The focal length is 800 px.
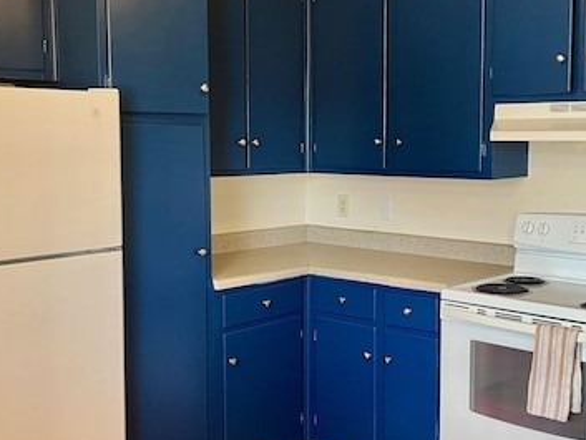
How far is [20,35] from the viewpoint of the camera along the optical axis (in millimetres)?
2989

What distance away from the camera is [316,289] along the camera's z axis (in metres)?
3.66

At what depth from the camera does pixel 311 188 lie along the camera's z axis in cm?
443

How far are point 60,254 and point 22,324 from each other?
25cm

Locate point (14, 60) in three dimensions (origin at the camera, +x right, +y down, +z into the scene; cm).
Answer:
(-102, -58, 298)

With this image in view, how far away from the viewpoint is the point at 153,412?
10.3 ft

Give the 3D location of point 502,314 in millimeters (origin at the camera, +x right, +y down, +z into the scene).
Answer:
(761, 344, 2880)

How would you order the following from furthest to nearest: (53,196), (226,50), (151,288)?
(226,50)
(151,288)
(53,196)

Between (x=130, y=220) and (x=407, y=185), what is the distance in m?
1.53

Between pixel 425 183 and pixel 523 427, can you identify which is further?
pixel 425 183

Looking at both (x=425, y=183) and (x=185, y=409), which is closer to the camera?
(x=185, y=409)

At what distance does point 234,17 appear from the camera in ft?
12.1

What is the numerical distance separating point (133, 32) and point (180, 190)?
24.5 inches

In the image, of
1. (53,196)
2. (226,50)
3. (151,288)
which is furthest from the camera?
(226,50)

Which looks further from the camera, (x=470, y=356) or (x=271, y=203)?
(x=271, y=203)

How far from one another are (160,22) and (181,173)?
0.58m

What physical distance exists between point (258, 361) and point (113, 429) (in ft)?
2.77

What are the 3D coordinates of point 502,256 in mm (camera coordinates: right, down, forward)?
(949, 166, 3591)

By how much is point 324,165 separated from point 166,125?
108 cm

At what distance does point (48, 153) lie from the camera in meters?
2.59

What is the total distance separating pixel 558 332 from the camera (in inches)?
106

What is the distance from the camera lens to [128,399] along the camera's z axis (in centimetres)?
306

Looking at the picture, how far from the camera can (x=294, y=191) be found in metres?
4.38
